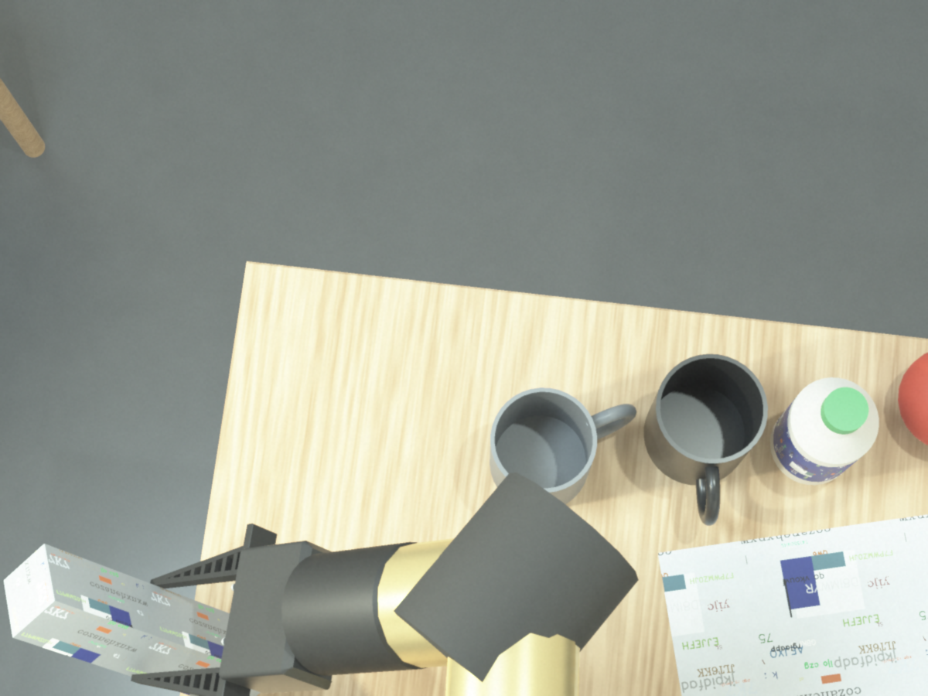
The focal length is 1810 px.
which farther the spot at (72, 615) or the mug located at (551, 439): The mug located at (551, 439).
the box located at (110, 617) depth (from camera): 3.7 feet.
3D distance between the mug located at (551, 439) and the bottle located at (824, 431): 0.7 feet.
